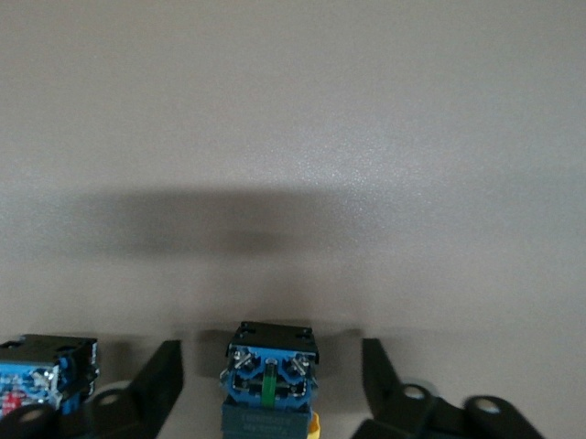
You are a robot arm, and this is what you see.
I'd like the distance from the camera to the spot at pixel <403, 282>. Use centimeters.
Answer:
15.9 centimetres
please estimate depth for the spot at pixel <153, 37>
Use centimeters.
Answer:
15.4 centimetres
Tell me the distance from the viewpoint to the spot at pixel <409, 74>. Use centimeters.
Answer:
15.6 centimetres
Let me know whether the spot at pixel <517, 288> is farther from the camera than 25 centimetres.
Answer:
nope
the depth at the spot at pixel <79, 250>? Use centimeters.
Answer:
15.6 centimetres
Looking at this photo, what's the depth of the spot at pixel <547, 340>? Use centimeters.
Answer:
16.2 centimetres
